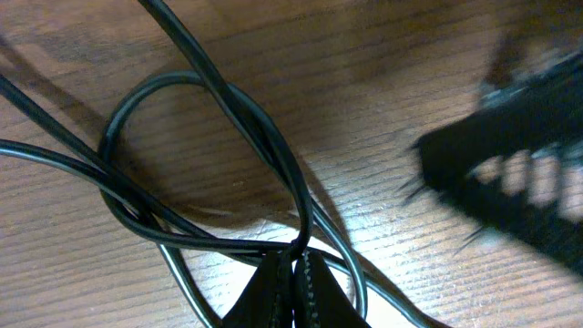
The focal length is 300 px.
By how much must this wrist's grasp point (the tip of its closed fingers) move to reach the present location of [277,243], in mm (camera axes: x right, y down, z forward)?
(-5, -3, 18)

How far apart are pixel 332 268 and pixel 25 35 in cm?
13.7

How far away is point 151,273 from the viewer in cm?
11.7

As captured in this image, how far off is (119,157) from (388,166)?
0.100 meters

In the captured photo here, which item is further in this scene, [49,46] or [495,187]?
[495,187]

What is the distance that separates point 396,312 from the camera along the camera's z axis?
128 millimetres

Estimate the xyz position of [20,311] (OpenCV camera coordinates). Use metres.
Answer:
(-0.109, 0.059, 0.117)

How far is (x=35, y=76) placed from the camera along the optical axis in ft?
0.325

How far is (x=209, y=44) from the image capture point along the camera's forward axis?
0.100 meters

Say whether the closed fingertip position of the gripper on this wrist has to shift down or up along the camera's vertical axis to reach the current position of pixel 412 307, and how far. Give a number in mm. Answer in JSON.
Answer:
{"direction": "down", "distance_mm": 29}

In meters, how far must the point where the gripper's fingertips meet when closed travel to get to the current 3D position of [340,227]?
0.031

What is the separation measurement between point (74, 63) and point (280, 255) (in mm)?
94

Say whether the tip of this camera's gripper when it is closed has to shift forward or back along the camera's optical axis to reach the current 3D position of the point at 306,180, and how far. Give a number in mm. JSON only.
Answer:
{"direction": "forward", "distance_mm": 17}

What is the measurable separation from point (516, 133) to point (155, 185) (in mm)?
138

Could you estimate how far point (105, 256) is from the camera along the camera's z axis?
0.375ft

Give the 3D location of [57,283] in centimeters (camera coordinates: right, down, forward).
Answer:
(-9.3, 4.7, 11.6)

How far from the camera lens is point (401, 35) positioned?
0.103 metres

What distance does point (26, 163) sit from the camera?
0.105m

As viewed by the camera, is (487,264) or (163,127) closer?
(163,127)

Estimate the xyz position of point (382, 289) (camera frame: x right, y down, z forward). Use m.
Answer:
(0.037, 0.053, 0.124)

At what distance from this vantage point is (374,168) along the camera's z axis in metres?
0.113

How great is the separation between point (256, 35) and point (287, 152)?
4.1cm

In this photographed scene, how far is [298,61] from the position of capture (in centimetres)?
10.3

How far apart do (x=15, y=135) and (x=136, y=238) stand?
0.178 ft
